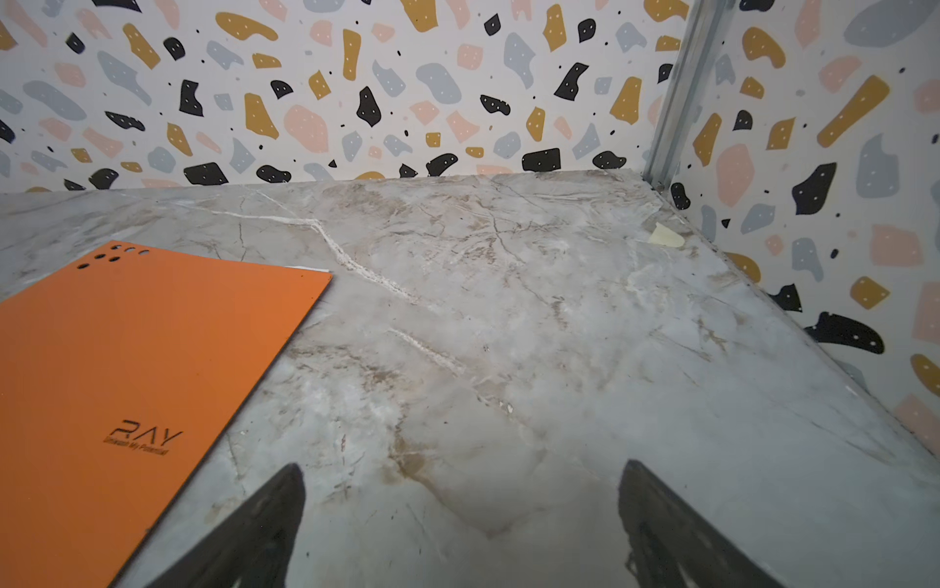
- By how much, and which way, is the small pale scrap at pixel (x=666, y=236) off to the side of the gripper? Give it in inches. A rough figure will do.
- Estimate: 8 in right.
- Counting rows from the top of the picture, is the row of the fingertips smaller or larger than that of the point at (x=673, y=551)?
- The row number is smaller for the fingertips.
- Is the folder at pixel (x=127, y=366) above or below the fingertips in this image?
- The folder at pixel (x=127, y=366) appears above the fingertips in the image.
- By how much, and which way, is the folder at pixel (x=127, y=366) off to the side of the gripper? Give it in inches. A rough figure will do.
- Estimate: 9 in left.
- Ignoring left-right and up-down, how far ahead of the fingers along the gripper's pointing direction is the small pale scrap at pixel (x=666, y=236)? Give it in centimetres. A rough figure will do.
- About 26 cm.
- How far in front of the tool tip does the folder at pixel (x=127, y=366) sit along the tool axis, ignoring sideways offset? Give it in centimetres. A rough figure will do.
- 12 cm forward.
